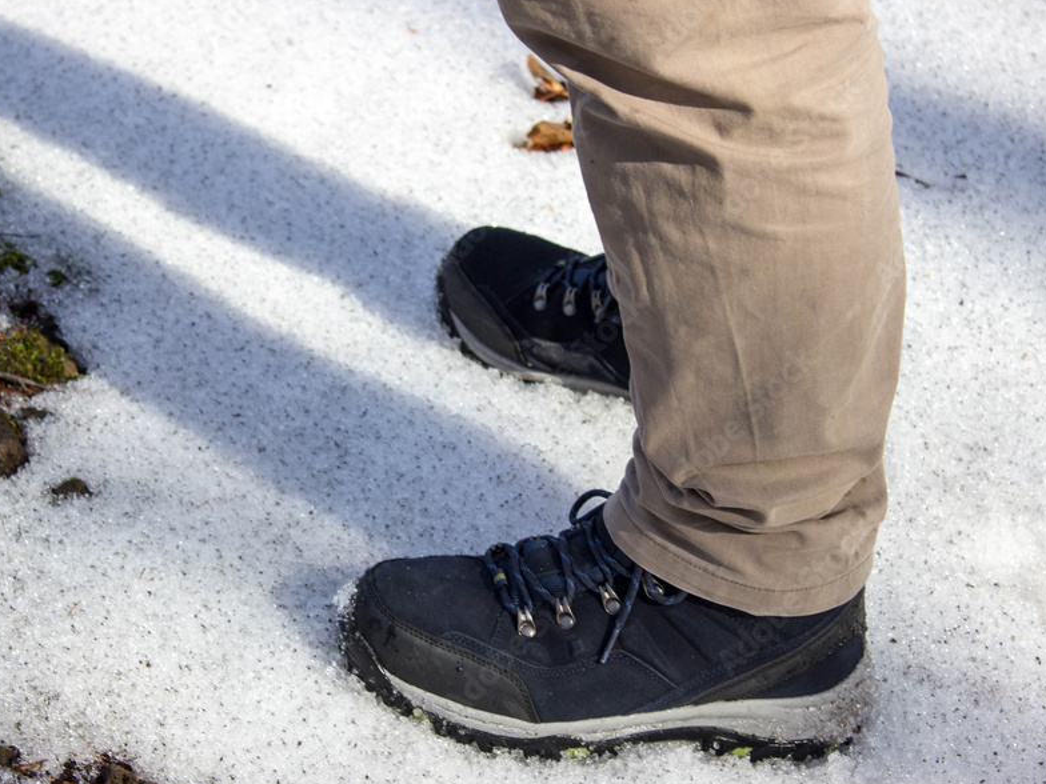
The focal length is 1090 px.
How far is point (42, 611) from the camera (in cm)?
62.6
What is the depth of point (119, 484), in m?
0.697
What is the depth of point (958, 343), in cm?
81.8
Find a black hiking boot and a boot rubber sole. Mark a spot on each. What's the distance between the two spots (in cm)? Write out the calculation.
Black hiking boot: at (598, 655), depth: about 60.0 cm
Boot rubber sole: at (615, 731), depth: about 60.5 cm
Difference in the image plane: about 4.4 cm
Depth difference = 60.5 - 60.0 = 0.5 cm
Straight-line distance = sqrt(difference in the image plane^2 + depth difference^2) = sqrt(4.4^2 + 0.5^2) = 4.4 cm
